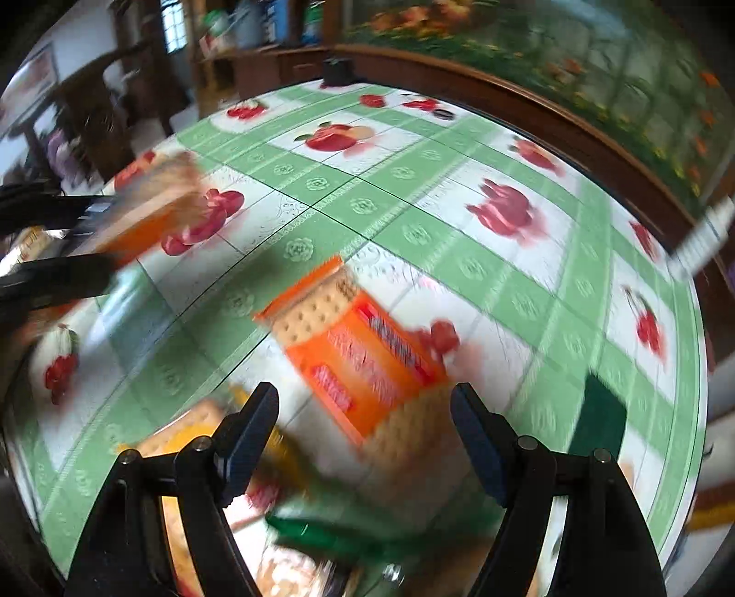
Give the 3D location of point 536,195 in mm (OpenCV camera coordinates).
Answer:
(189, -126, 251)

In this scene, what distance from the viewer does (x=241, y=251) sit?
19.3 centimetres

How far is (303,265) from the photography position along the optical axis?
0.615ft

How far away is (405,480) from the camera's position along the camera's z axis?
12.4 centimetres

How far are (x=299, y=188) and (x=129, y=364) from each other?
19.9cm

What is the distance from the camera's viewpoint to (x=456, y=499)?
0.119m

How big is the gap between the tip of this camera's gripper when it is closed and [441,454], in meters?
0.055

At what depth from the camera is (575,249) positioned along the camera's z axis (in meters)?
0.215

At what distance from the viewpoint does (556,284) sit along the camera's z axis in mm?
192

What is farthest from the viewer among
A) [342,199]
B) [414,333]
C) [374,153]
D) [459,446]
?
[374,153]

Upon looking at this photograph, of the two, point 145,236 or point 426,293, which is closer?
point 145,236

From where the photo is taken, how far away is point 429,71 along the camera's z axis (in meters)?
0.771

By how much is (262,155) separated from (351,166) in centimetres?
10.5

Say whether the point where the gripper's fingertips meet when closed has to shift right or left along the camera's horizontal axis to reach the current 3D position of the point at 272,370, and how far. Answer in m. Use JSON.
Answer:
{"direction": "left", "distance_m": 0.053}

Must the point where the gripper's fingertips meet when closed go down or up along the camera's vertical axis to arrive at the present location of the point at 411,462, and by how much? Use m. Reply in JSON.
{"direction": "down", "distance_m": 0.041}

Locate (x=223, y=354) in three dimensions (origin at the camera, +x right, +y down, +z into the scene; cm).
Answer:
(-8.4, 2.6, 15.4)

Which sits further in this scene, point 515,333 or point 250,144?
point 250,144

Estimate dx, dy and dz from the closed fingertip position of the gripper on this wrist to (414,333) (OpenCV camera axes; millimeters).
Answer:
(29, -23, 37)

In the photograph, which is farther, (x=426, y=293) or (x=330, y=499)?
(x=426, y=293)

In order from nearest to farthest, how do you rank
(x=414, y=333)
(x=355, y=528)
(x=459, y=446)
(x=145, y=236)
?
(x=145, y=236) → (x=355, y=528) → (x=459, y=446) → (x=414, y=333)

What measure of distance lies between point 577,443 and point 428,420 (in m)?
0.108

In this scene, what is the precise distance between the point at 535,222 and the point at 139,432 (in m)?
0.360

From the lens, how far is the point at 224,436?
0.075m

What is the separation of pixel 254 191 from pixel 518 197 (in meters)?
0.261

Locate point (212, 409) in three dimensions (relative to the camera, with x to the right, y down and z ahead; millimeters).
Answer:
(-75, 49, 120)

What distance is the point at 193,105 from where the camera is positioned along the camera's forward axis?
7.624ft

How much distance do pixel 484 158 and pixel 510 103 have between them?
78.9 centimetres
